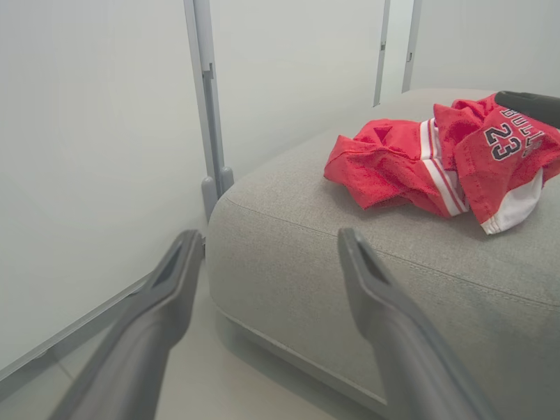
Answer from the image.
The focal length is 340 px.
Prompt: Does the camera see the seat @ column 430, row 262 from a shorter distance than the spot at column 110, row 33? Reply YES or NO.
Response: YES.

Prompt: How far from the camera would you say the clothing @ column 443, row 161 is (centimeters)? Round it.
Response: About 39 centimeters.

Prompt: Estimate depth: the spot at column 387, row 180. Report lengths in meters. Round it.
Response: About 0.43 meters.

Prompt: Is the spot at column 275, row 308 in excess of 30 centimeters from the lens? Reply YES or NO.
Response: YES.

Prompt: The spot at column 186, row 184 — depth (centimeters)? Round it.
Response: About 83 centimeters.

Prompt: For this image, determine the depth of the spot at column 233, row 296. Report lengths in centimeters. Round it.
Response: About 58 centimeters.

